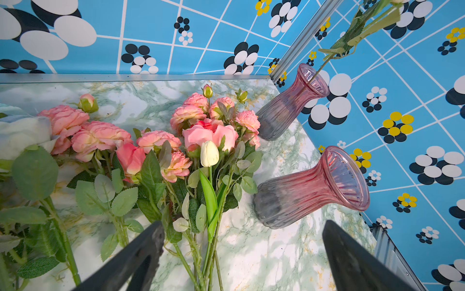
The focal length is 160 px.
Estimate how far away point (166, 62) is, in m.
0.467
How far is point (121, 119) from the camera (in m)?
0.339
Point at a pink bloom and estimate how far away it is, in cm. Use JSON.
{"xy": [176, 171], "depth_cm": 29.4}
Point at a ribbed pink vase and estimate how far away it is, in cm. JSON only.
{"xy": [289, 196], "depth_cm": 30.7}
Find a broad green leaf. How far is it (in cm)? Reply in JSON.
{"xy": [123, 202], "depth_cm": 24.4}
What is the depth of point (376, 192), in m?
0.607
